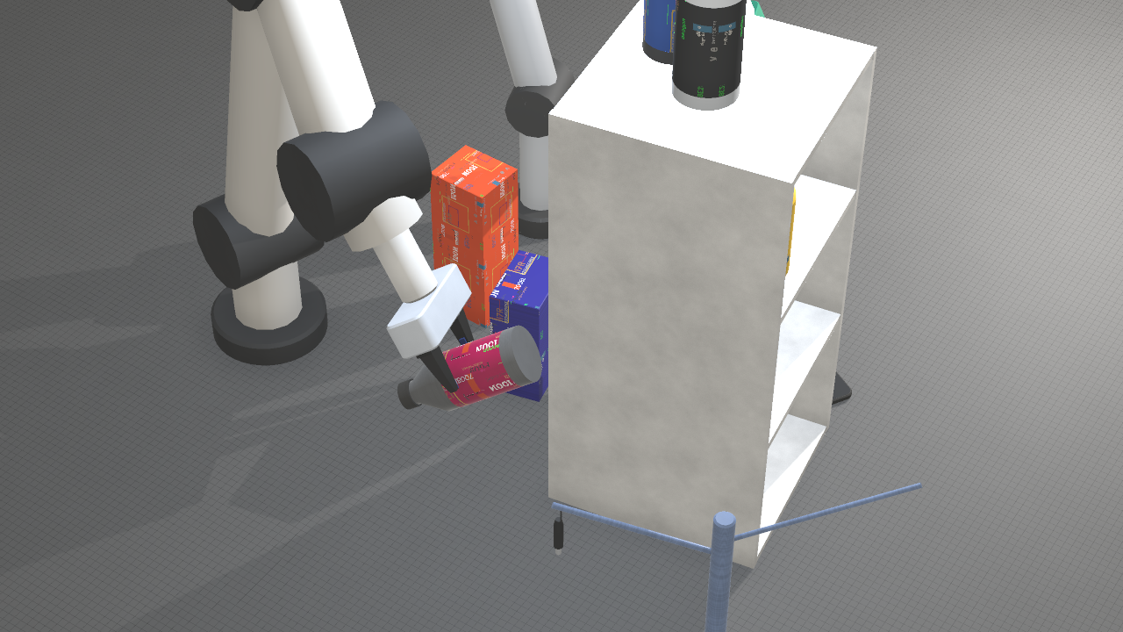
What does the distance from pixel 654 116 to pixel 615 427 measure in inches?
15.51

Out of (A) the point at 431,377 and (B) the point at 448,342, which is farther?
(B) the point at 448,342

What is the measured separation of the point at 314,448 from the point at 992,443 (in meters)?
0.79

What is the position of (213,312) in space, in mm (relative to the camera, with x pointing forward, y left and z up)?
(2561, 423, 4)

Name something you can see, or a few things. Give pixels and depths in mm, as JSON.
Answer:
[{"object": "box", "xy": [475, 223], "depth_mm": 2489}]

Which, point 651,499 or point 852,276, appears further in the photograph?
point 852,276

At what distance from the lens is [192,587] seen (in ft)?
7.49

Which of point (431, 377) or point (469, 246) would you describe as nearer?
point (431, 377)

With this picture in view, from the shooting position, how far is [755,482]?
87.34 inches

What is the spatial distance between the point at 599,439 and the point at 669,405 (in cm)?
11.6

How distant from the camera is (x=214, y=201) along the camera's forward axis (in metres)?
2.45

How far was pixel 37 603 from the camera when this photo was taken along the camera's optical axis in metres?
2.27

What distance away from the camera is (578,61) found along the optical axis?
9.894ft

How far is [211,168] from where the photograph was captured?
2828 millimetres

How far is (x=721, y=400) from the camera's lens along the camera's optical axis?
2.17 m

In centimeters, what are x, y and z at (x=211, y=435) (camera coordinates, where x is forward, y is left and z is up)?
(245.4, 40.7, -13.9)

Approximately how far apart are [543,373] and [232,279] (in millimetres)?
379

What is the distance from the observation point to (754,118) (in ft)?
6.63
